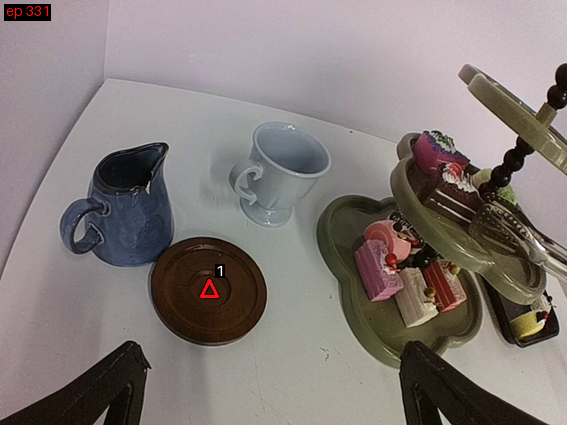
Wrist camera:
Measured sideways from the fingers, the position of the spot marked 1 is six centimetres to the left.
